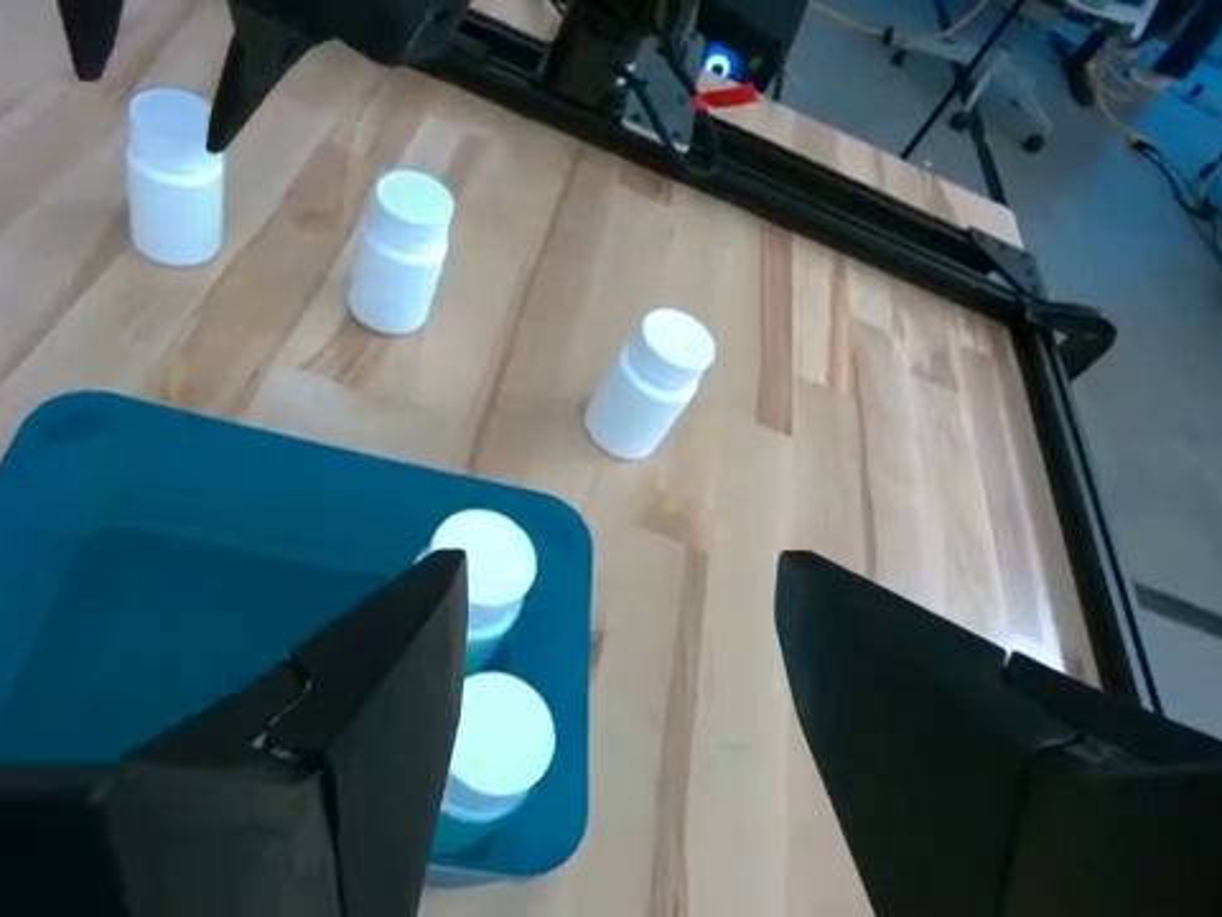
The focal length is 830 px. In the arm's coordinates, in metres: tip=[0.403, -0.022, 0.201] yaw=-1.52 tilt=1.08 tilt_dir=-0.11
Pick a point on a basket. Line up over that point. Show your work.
Basket: at (136, 587)
Spot straight below the gripper: below the picture
Offset right in the picture ≈ -0.110 m
Offset up in the picture ≈ 0.099 m
Picture right, in the arm's axes = (cos(yaw), sin(yaw)) = (cos(-1.52), sin(-1.52)) = (0.051, -0.999)
Picture up, in the arm's axes = (-sin(yaw), cos(yaw)) = (0.999, 0.051)
Move = offset right × picture right + offset up × picture up = -0.110 × (0.051, -0.999) + 0.099 × (0.999, 0.051) = (0.093, 0.115) m
Goal = tip + move = (0.403, -0.022) + (0.093, 0.115) = (0.496, 0.093) m
Distance to move = √(0.093² + 0.115²) = 0.148 m
Lined up to begin with (within 0.02 m)? 0.148 ≥ 0.02, so no
